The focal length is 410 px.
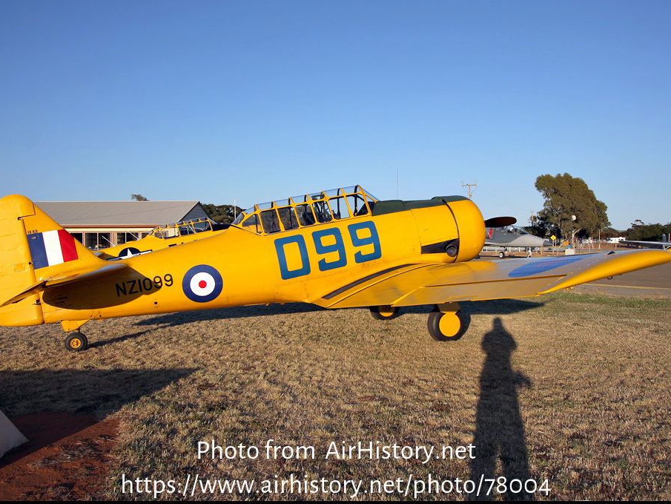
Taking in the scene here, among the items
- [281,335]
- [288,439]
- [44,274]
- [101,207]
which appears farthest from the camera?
[101,207]

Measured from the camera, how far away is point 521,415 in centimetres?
395

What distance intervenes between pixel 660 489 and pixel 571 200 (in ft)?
223

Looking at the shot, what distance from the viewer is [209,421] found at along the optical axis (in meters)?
3.92

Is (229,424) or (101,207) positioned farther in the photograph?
(101,207)

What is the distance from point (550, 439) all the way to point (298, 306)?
7947 mm

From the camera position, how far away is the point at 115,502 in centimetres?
275

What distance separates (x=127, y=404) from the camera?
4.36 meters

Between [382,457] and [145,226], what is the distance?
40.6 metres

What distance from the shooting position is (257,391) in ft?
15.5

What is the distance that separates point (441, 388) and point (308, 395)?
4.96 ft

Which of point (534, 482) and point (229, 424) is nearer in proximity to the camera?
point (534, 482)

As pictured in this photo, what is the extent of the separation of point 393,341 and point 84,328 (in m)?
6.27

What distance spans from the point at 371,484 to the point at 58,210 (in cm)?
5143

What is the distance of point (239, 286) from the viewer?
6337mm

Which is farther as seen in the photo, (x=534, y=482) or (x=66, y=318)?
(x=66, y=318)

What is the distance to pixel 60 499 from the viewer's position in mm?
2733

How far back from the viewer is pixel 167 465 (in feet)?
10.4

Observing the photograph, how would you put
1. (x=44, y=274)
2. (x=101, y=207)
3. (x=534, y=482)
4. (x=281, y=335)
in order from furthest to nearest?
1. (x=101, y=207)
2. (x=281, y=335)
3. (x=44, y=274)
4. (x=534, y=482)

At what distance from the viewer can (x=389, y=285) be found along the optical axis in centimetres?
646

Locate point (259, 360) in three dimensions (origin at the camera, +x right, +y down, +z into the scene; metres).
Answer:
(-1.10, 1.56, 5.96)

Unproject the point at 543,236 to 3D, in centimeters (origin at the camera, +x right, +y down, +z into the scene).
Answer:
(3338, -248, 6642)

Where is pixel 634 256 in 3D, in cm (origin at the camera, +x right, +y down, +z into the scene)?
(344, 5, 477)
